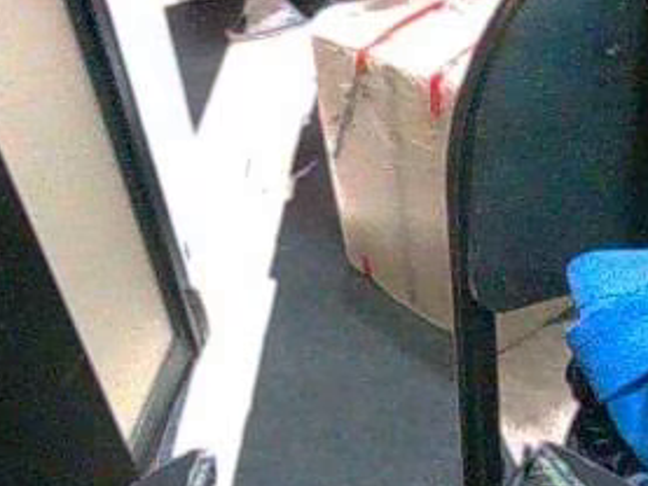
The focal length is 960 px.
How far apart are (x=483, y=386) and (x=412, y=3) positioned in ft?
2.449

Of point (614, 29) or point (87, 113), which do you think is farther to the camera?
point (87, 113)

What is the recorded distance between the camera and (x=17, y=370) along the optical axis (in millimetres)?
328

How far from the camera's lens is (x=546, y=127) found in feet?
1.451

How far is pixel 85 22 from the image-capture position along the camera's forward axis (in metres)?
0.999

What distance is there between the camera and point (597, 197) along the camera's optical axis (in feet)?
1.494

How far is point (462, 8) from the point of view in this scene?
3.677 feet

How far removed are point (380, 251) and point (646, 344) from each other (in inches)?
39.61

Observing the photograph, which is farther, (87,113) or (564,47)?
(87,113)

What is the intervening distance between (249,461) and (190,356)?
0.527 feet

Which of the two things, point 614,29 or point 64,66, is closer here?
point 614,29

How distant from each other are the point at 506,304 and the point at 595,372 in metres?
0.213

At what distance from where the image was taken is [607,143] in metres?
0.449

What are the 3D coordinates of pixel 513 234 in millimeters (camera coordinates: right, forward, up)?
(87, 454, 3)

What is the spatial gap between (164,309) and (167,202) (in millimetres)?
135

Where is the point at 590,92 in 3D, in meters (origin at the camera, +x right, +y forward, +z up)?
(0.116, 0.441, 0.065)

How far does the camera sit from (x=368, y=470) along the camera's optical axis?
3.510 feet

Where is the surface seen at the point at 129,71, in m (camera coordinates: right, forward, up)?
(-0.212, 1.057, 0.185)

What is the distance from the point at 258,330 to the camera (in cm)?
124.5

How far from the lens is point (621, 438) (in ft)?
0.814

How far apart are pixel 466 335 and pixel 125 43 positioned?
69.4 cm
